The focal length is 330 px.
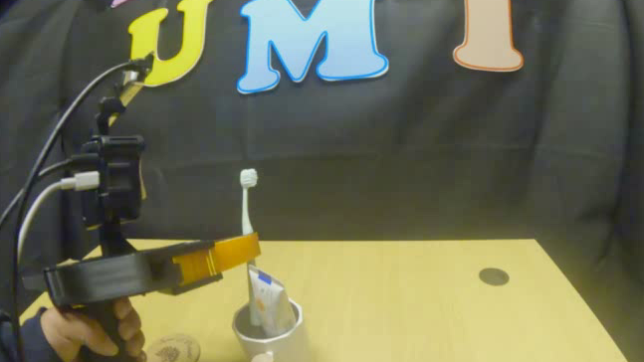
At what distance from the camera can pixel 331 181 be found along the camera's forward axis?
664 millimetres

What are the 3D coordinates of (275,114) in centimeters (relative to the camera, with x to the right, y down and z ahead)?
(-10.4, -16.2, 67.5)

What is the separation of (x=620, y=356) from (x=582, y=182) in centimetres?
42.5

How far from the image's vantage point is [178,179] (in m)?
0.777

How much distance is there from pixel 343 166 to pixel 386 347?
1.358ft

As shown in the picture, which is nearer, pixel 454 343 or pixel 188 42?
pixel 454 343

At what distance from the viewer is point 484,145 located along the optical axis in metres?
0.575

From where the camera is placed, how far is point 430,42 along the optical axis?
551mm

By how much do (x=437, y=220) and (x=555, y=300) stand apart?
31.7 cm

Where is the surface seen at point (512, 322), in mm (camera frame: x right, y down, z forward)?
(243, 204, 325)

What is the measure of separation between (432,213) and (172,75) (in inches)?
29.91

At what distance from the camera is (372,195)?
650 millimetres

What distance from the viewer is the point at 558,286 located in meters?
0.373

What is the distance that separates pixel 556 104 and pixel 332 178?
0.492 metres

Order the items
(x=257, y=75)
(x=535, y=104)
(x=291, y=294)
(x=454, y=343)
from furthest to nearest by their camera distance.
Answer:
1. (x=257, y=75)
2. (x=535, y=104)
3. (x=291, y=294)
4. (x=454, y=343)

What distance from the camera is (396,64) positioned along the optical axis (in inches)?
22.82

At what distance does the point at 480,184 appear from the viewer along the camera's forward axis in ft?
1.950

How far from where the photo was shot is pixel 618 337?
1.177 ft

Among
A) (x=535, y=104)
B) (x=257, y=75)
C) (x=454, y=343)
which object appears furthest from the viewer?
(x=257, y=75)

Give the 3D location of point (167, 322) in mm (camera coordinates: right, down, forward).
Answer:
(-254, 226, 414)

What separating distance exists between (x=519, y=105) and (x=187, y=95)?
746 millimetres

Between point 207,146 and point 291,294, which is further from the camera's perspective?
point 207,146

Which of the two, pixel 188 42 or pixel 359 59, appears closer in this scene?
pixel 359 59
